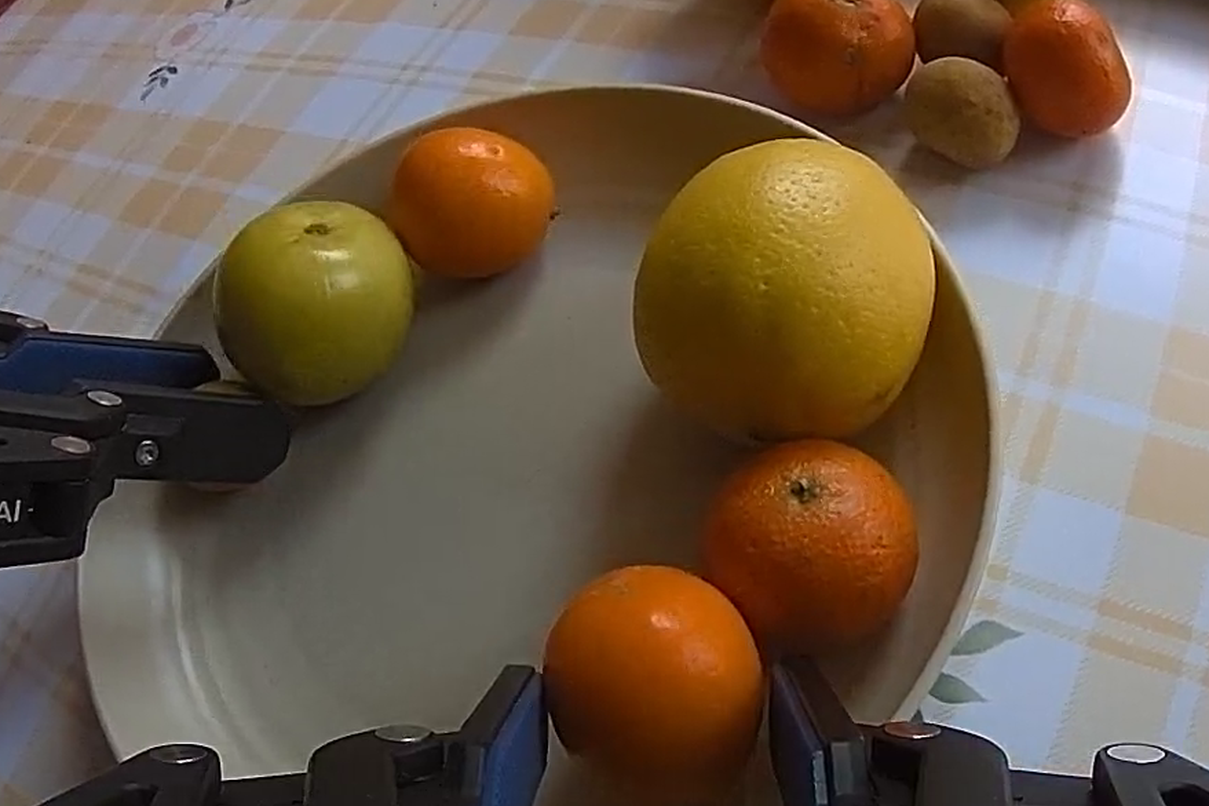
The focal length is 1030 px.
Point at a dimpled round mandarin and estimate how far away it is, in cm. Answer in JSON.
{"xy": [656, 679], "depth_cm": 13.2}
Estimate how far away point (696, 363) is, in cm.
18.3
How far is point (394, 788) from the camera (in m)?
0.086
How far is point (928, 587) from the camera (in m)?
0.170
